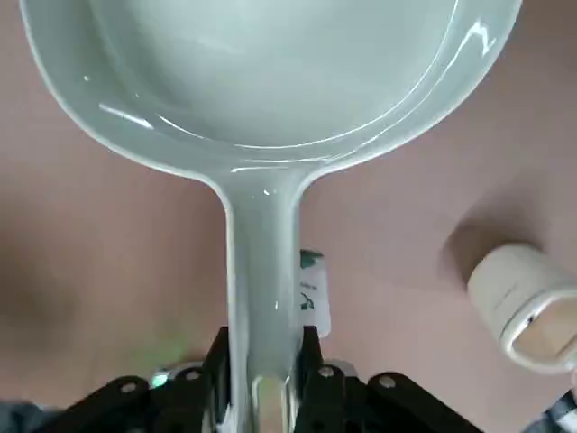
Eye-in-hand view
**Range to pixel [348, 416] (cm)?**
8.9 cm

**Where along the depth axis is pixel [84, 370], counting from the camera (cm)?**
67.3 cm

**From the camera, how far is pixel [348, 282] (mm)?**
578 mm

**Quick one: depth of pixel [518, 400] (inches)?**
27.4 in

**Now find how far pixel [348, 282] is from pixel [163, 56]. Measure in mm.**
465 mm

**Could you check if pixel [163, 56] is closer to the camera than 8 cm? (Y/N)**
N

